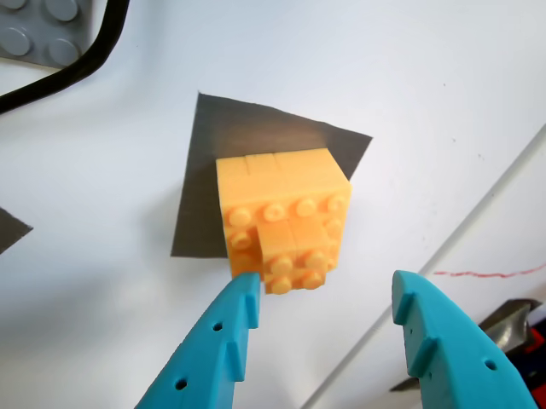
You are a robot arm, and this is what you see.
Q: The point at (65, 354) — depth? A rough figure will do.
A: 5 inches.
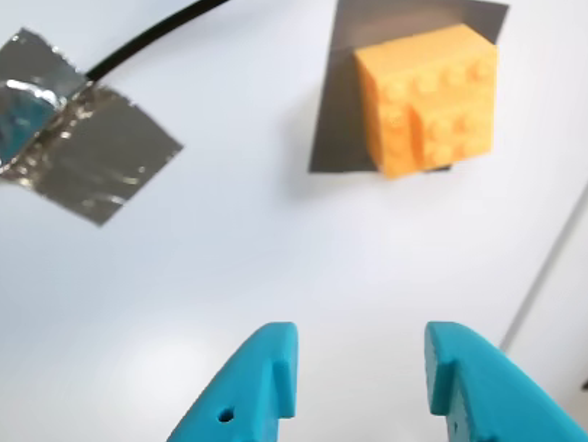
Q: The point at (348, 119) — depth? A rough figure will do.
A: 6 inches.
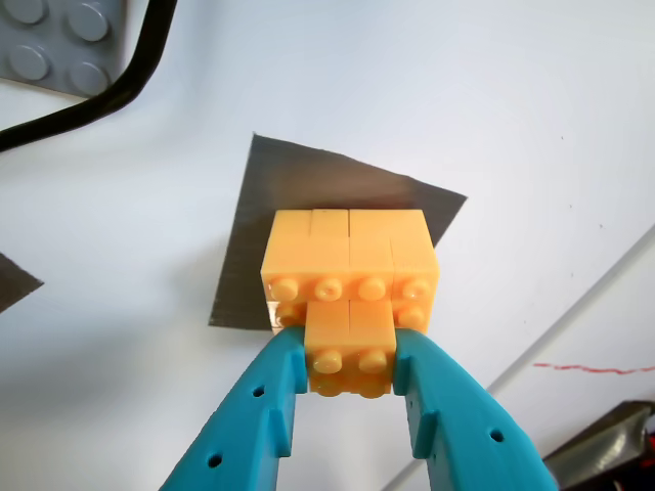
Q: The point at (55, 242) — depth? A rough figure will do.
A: 3 inches.
